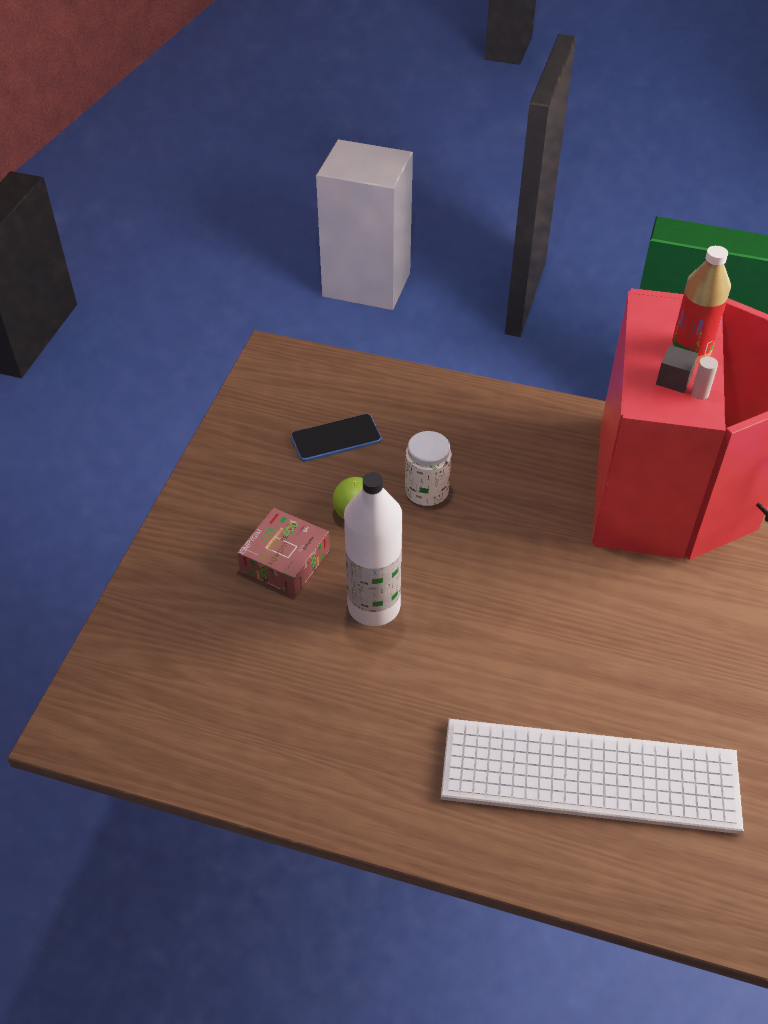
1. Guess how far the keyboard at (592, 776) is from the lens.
Approx. 165 centimetres.
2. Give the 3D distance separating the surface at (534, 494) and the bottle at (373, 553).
Approx. 45 centimetres.
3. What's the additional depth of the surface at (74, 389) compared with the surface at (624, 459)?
Approx. 172 centimetres.
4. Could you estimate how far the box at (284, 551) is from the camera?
Approx. 188 centimetres.
